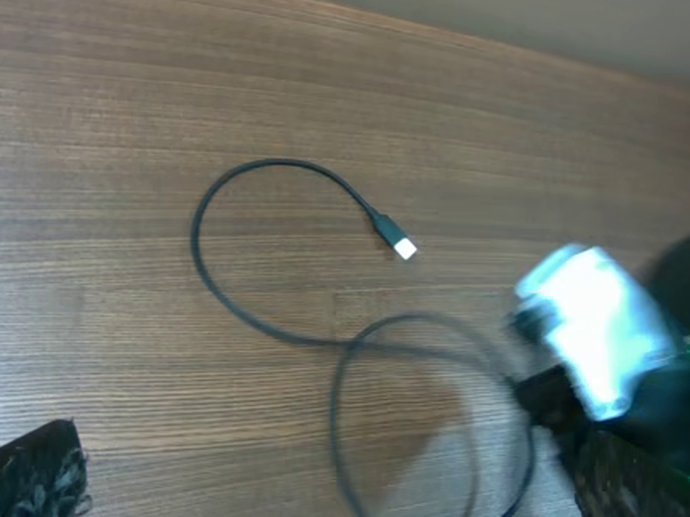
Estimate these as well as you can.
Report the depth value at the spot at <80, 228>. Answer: 12.9 in from the camera.
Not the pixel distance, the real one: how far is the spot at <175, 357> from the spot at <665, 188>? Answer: Around 21.3 in, point to point.
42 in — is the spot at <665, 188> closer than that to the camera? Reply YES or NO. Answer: YES
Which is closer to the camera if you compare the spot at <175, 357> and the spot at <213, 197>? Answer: Closer: the spot at <175, 357>
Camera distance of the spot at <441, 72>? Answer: 19.9 in, roughly.
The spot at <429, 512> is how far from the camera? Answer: About 13.6 in.
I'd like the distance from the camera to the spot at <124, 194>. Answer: Depth: 13.7 in.
